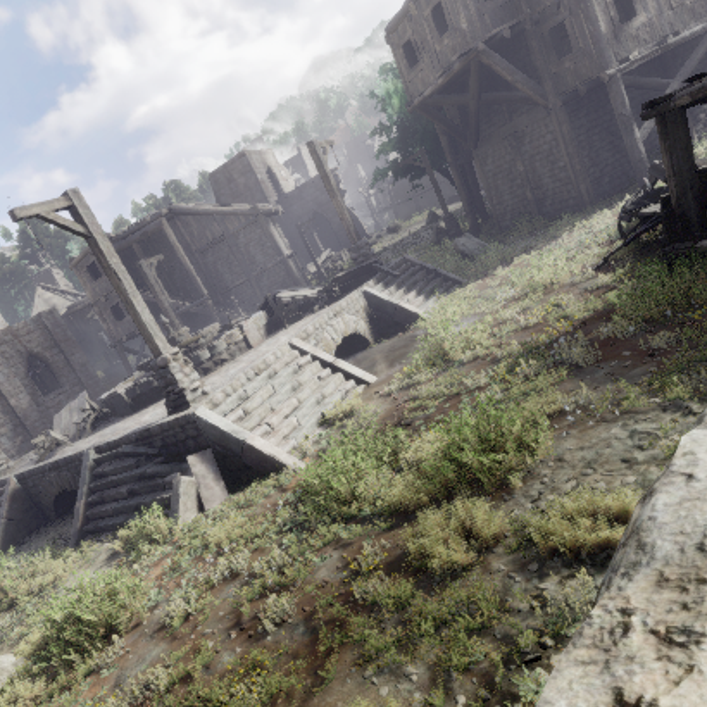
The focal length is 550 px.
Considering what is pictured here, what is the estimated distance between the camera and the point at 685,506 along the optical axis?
2.12m

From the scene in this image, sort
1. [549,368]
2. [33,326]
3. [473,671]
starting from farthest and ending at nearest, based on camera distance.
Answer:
[33,326] > [549,368] > [473,671]

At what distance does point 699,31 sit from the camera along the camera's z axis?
2045 cm

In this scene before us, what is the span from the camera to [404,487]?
21.8 feet

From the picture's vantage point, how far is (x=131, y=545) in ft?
29.8

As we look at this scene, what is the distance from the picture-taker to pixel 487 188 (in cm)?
2629

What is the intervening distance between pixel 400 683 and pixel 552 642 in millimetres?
1187

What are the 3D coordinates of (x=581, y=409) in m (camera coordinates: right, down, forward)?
(2.83, 0.75, 7.15)

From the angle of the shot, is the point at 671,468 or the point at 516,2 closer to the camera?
the point at 671,468

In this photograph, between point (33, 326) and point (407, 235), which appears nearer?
point (33, 326)

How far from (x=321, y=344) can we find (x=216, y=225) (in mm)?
23537

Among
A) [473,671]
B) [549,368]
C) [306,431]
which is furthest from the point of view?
[306,431]

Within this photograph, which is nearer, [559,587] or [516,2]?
[559,587]

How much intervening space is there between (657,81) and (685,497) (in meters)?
21.9

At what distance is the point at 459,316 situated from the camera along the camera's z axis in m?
15.0

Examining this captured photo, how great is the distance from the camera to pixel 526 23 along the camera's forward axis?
815 inches

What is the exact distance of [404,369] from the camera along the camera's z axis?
39.9 feet

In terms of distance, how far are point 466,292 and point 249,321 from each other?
6.48 meters

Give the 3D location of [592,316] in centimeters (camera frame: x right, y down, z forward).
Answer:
(417, -58, 1033)

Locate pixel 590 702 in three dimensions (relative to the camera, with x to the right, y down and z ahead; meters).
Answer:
(0.67, 1.00, 1.53)

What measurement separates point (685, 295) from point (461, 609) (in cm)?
654

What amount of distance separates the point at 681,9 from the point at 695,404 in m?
19.5

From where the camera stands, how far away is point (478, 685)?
150 inches
